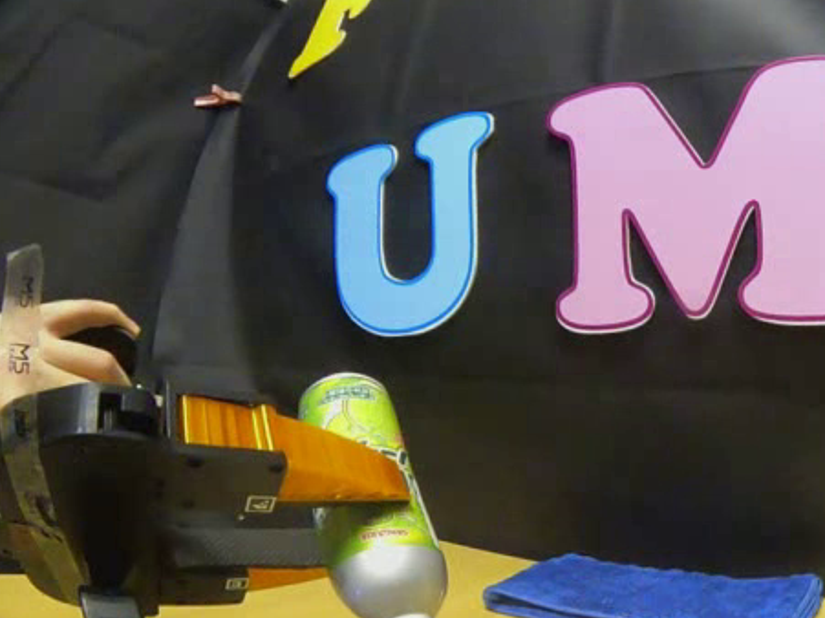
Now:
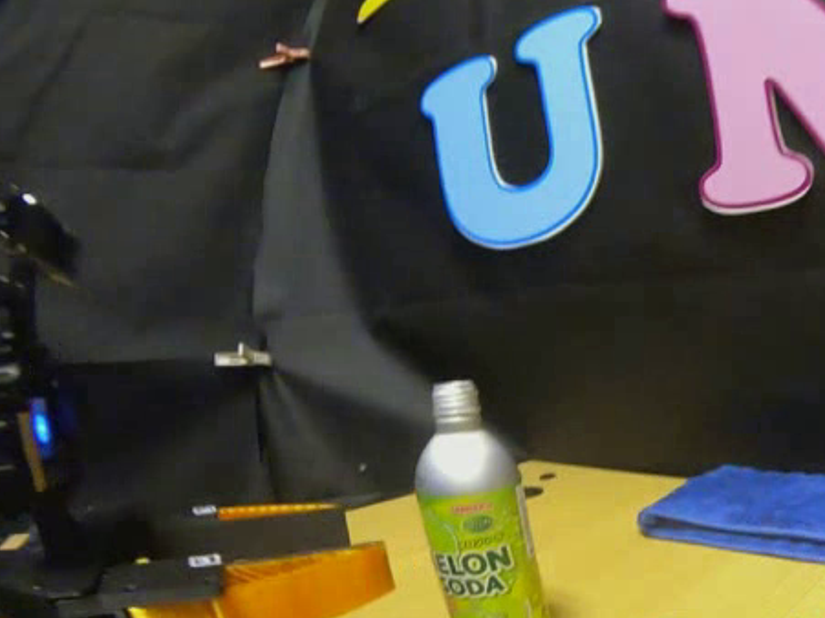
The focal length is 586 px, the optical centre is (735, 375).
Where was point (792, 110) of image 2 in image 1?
[643, 242]
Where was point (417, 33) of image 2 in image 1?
[336, 105]
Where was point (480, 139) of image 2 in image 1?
[373, 227]
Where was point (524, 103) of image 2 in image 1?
[415, 198]
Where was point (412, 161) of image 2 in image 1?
[312, 236]
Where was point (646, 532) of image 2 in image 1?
[489, 607]
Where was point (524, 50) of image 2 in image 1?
[422, 146]
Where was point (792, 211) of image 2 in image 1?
[634, 335]
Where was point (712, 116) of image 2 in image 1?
[573, 240]
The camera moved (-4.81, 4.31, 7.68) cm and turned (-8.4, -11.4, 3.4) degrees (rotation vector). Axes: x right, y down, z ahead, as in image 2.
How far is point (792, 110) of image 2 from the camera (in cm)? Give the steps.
Match in image 1: (643, 242)
Lens distortion: too large to triangulate
Estimated depth ≈ 52.7 cm
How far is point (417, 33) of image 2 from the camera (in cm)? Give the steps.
Match in image 1: (336, 105)
Lens distortion: too large to triangulate
Estimated depth ≈ 76.1 cm
